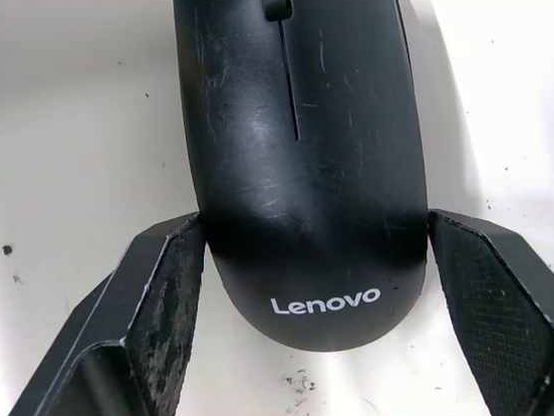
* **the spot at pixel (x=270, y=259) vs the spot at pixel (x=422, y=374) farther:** spot at pixel (x=422, y=374)
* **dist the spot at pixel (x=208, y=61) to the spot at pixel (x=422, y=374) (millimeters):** 112
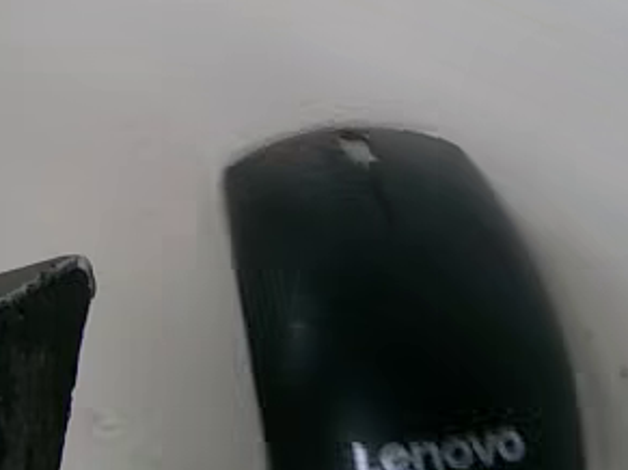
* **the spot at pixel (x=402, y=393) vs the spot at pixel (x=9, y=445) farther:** spot at pixel (x=402, y=393)
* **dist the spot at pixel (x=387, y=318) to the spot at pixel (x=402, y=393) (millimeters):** 15
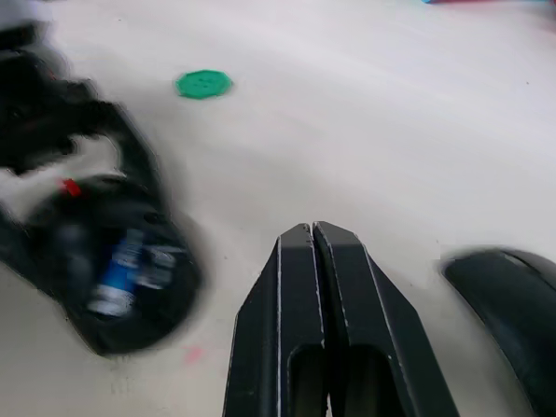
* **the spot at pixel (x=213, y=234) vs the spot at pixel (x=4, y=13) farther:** spot at pixel (x=213, y=234)
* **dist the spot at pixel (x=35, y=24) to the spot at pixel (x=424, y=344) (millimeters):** 187
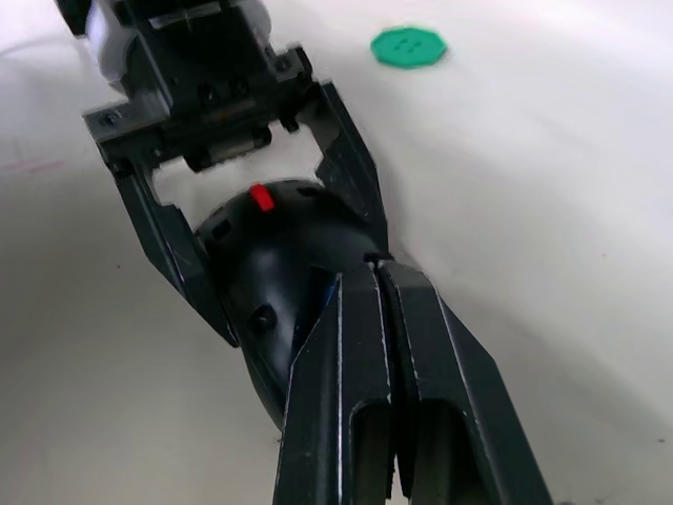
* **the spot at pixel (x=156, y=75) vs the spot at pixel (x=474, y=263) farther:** spot at pixel (x=474, y=263)
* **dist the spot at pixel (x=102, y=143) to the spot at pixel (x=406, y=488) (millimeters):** 131
